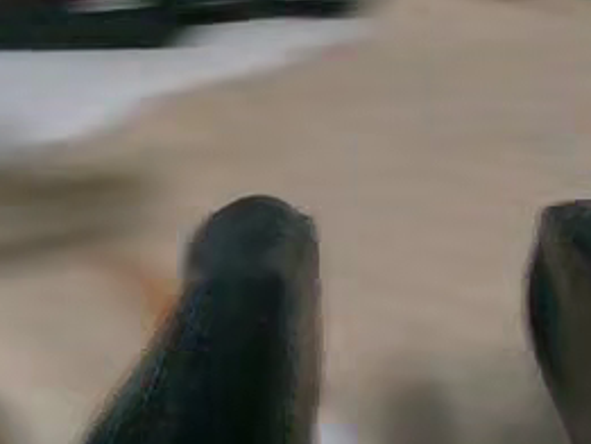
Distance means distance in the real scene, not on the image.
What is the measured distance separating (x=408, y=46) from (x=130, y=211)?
164mm

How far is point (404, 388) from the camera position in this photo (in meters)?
0.221

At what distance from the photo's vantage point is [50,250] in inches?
11.85

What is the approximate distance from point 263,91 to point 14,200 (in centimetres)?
11.8

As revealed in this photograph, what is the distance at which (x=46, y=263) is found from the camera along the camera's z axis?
29.4 centimetres

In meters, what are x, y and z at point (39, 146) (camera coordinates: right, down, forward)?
(-0.106, -0.032, 0.385)

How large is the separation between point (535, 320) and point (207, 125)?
0.285 metres

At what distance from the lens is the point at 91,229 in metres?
0.310

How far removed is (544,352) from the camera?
10.2 cm

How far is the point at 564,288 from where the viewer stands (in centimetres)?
9.1

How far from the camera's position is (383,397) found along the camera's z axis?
219 mm

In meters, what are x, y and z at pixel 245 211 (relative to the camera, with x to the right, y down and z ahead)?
(-0.005, -0.001, 0.090)

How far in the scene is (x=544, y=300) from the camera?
0.099 meters

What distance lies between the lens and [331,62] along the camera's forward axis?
1.362 ft

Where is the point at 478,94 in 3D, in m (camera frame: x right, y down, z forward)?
(0.074, -0.052, 0.363)
